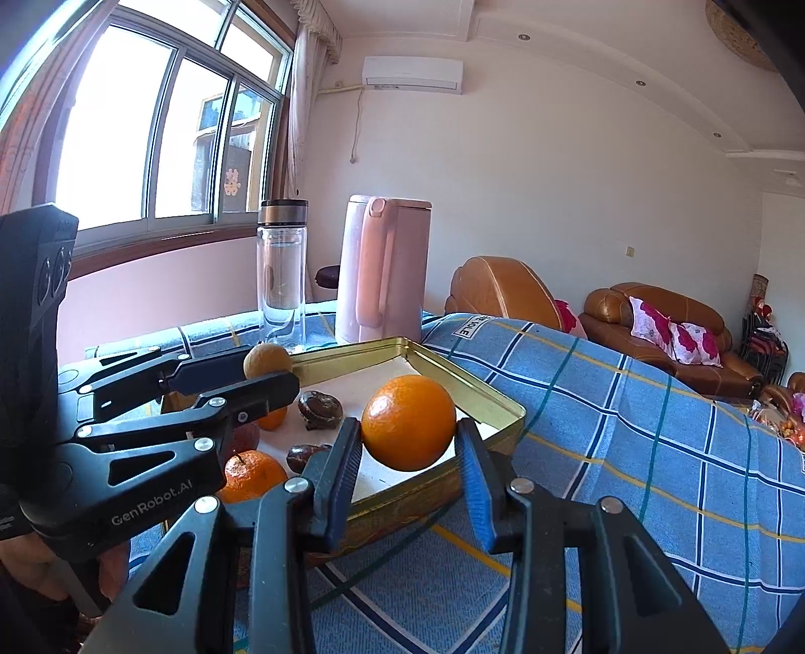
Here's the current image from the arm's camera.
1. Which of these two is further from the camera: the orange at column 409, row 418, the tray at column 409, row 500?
tray
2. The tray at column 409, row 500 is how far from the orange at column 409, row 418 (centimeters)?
10.0
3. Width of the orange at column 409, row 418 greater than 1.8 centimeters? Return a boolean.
True
